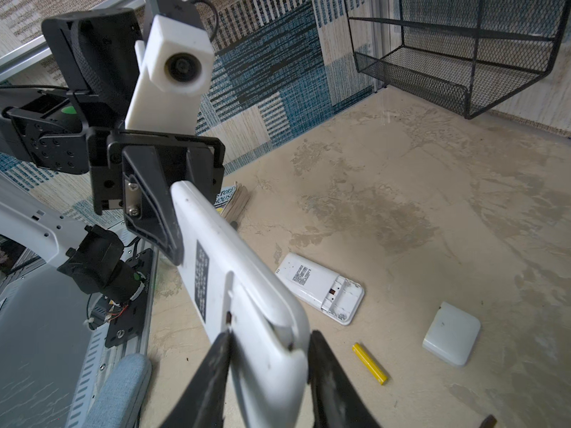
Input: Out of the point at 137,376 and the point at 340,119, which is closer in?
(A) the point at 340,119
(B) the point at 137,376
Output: (B) the point at 137,376
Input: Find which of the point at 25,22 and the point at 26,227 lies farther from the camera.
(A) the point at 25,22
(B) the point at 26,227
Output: (A) the point at 25,22
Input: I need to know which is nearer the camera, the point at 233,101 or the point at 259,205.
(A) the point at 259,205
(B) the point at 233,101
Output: (A) the point at 259,205
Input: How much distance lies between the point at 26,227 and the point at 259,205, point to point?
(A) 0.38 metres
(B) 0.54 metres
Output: (A) 0.38 metres
